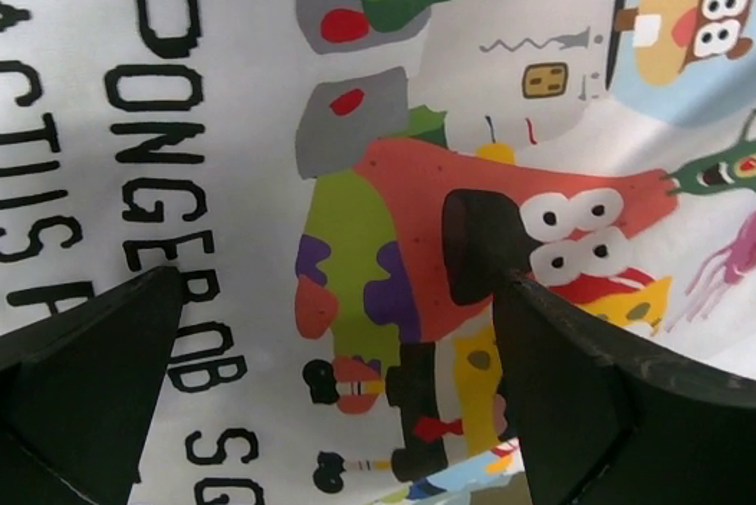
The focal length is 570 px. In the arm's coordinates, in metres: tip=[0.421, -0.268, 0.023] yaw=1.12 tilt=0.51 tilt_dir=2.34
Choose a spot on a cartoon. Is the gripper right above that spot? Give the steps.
Cartoon: at (450, 153)
Spot straight below the gripper: (332, 279)
Gap right in the image ~ 0.026 m
Gap up in the image ~ 0.037 m
Image right, in the arm's axes = (cos(yaw), sin(yaw)) = (cos(1.12), sin(1.12)) = (0.436, 0.900)
Image up, in the arm's axes = (-sin(yaw), cos(yaw)) = (-0.900, 0.436)
Move = gap right * image right + gap up * image up = 0.026 * (0.436, 0.900) + 0.037 * (-0.900, 0.436) = (-0.022, 0.040) m
New position = tip + move = (0.421, -0.268) + (-0.022, 0.040) = (0.399, -0.228) m
Distance to move = sqrt((-0.022)**2 + 0.040**2) = 0.046 m
Lined up (within 0.02 m)? 0.046 >= 0.02, so no
